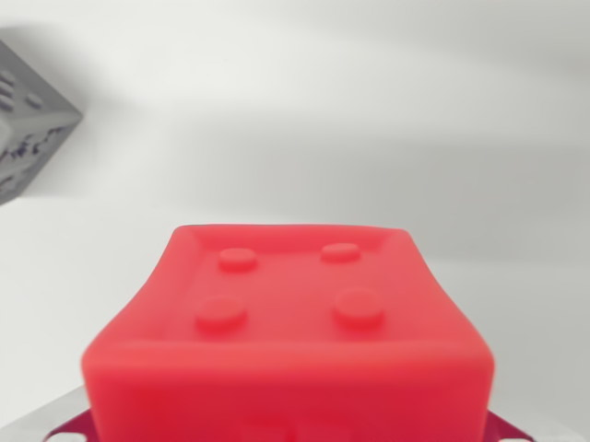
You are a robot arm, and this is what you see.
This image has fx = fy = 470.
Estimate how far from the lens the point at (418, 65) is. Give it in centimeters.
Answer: I'd estimate 20.3 centimeters.
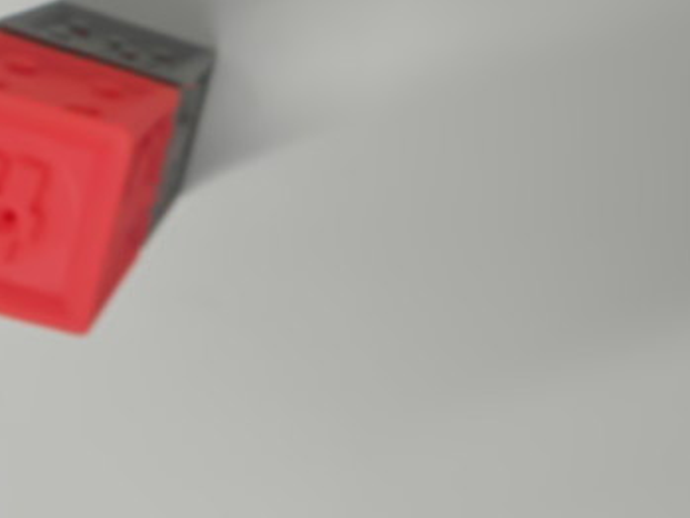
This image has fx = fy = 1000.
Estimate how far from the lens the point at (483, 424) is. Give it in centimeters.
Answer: I'd estimate 36.8 centimeters.
